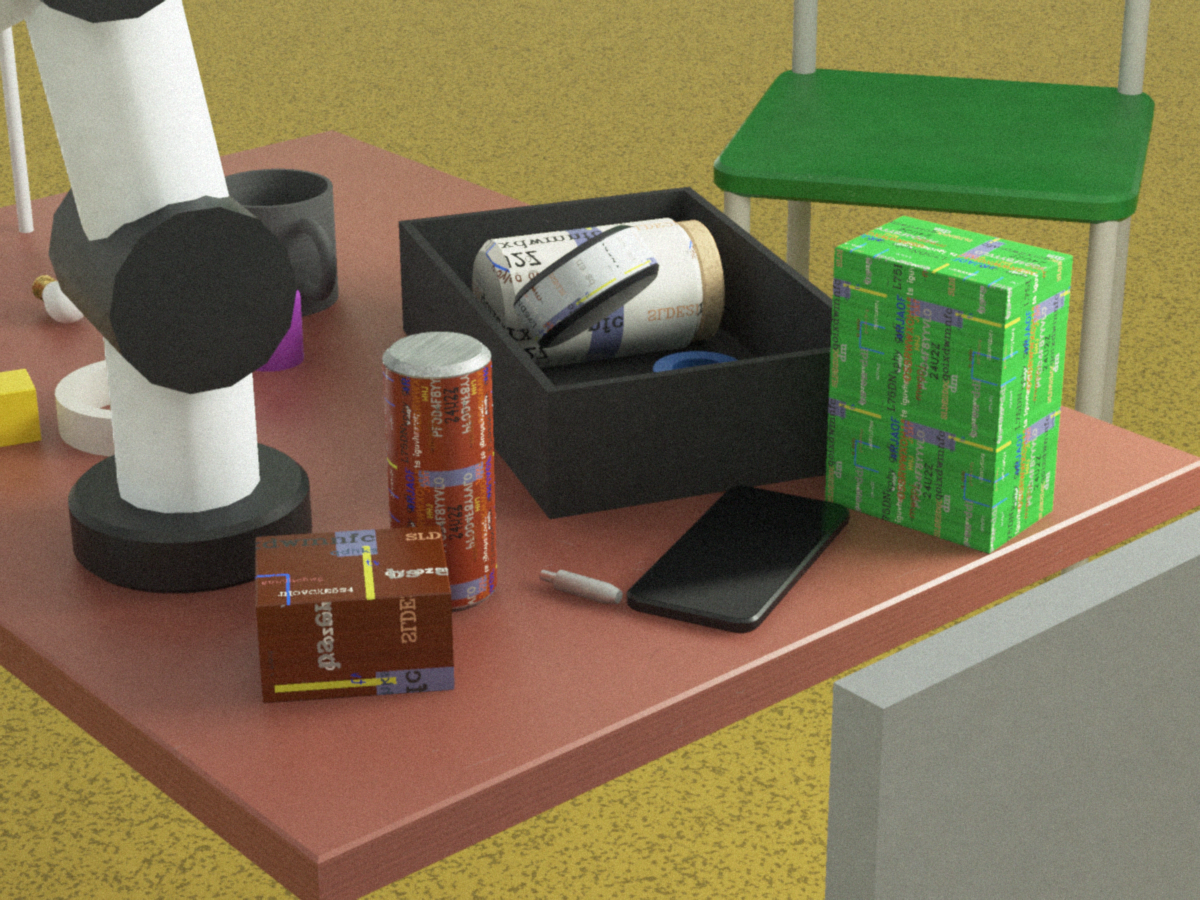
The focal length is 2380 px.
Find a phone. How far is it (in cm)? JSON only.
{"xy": [738, 559], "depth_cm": 123.2}
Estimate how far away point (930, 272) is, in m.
1.218
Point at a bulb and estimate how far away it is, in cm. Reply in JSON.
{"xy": [55, 300], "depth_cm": 155.0}
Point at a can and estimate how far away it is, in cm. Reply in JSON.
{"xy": [444, 452], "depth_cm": 115.7}
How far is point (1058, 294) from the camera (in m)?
1.237
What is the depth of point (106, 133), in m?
1.134
